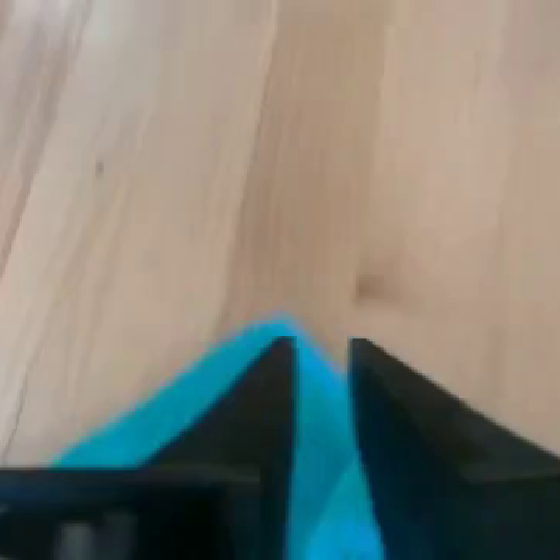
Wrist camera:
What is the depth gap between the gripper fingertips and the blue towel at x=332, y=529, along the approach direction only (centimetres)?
1
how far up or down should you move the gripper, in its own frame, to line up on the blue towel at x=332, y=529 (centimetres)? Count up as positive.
-6
